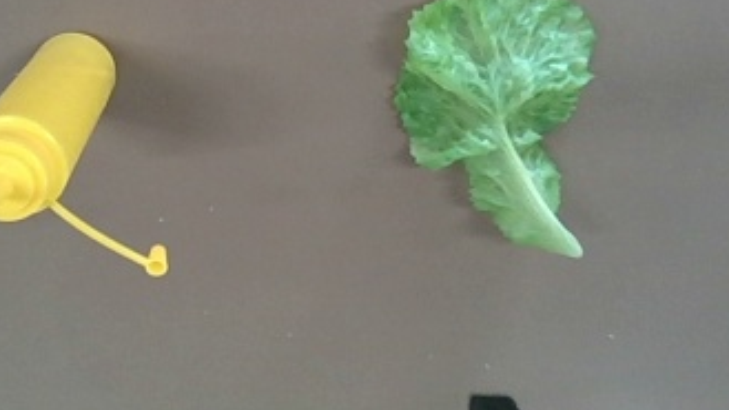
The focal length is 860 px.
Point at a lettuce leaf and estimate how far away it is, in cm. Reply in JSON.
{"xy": [493, 76], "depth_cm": 48.5}
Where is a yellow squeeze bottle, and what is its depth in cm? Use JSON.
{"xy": [21, 151], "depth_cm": 35.7}
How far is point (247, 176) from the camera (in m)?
0.526
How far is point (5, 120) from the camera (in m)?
0.366
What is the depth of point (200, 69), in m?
0.500
